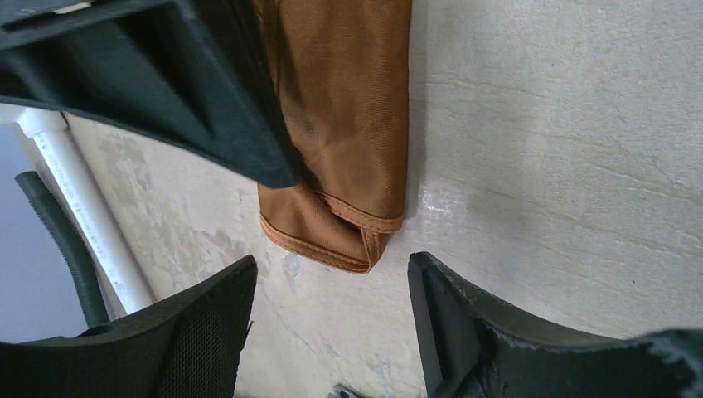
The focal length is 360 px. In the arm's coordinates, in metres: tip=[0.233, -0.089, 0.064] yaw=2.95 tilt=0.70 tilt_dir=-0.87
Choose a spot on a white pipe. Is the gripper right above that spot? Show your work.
White pipe: at (42, 123)
Going straight down, the gripper lands at: (377, 231)
Offset right in the picture ~ -0.363 m
Offset up in the picture ~ 0.014 m
Picture right, in the arm's axes = (cos(yaw), sin(yaw)) = (cos(2.95), sin(2.95)) = (-0.982, 0.190)
Picture up, in the arm's axes = (-sin(yaw), cos(yaw)) = (-0.190, -0.982)
Move = offset right * picture right + offset up * picture up = -0.363 * (-0.982, 0.190) + 0.014 * (-0.190, -0.982) = (0.354, -0.083) m
New position = tip + move = (0.233, -0.089) + (0.354, -0.083) = (0.587, -0.172) m
Distance to move = sqrt(0.354**2 + (-0.083)**2) = 0.364 m
Lined up (within 0.02 m)? 0.364 >= 0.02, so no
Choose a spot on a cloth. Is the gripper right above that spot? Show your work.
Cloth: at (335, 41)
Going straight down, the gripper lands at: (377, 231)
Offset right in the picture ~ -0.026 m
Offset up in the picture ~ 0.085 m
Picture right, in the arm's axes = (cos(yaw), sin(yaw)) = (cos(2.95), sin(2.95)) = (-0.982, 0.190)
Picture up, in the arm's axes = (-sin(yaw), cos(yaw)) = (-0.190, -0.982)
Move = offset right * picture right + offset up * picture up = -0.026 * (-0.982, 0.190) + 0.085 * (-0.190, -0.982) = (0.009, -0.088) m
New position = tip + move = (0.233, -0.089) + (0.009, -0.088) = (0.242, -0.177) m
Distance to move = sqrt(0.009**2 + (-0.088)**2) = 0.088 m
Lined up (within 0.02 m)? 0.088 >= 0.02, so no
